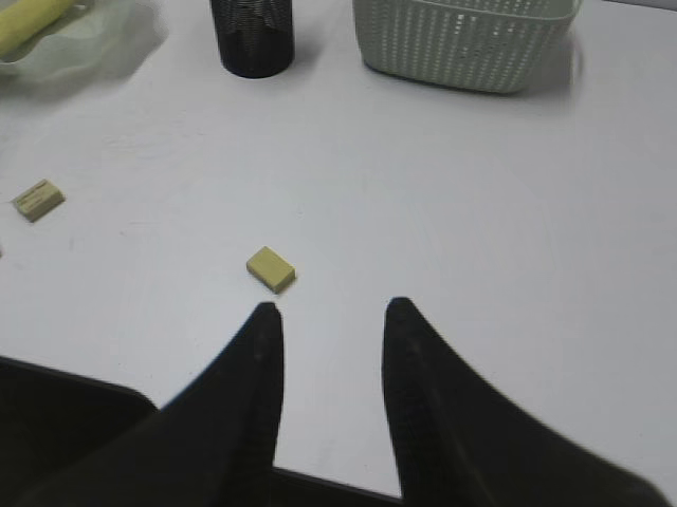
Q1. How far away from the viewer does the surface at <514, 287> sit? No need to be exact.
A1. 15 in

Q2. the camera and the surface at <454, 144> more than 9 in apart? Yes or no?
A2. Yes

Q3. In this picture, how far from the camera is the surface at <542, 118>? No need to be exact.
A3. 19 in

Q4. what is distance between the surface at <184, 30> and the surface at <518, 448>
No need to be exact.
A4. 23 in

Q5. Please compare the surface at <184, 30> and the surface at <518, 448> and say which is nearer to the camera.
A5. The surface at <518, 448>

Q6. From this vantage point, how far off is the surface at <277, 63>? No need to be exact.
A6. 21 in

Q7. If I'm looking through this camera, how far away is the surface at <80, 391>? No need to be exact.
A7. 13 in

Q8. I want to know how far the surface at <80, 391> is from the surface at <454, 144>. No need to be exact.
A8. 14 in

